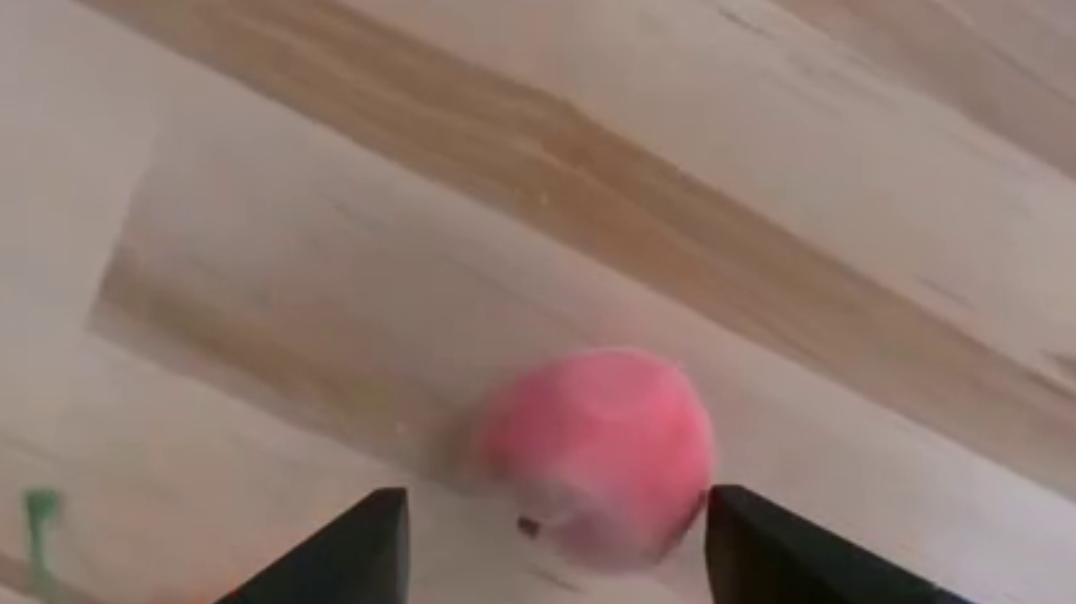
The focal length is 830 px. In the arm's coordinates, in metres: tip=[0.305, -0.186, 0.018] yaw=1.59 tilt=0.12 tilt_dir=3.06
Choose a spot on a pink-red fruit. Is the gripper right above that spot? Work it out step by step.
Pink-red fruit: at (600, 453)
Spot straight below the gripper: (560, 481)
Error right in the picture ~ 0.006 m
Error up in the picture ~ 0.004 m
Picture right, in the arm's axes = (cos(yaw), sin(yaw)) = (cos(1.59), sin(1.59)) = (-0.019, 1.000)
Picture up, in the arm's axes = (-sin(yaw), cos(yaw)) = (-1.000, -0.019)
Move = error right * picture right + error up * picture up = 0.006 * (-0.019, 1.000) + 0.004 * (-1.000, -0.019) = (-0.004, 0.006) m
Goal = tip + move = (0.305, -0.186) + (-0.004, 0.006) = (0.301, -0.180) m
Length of the move = sqrt((-0.004)**2 + 0.006**2) = 0.007 m
Lined up (within 0.02 m)? 0.007 < 0.02, so yes
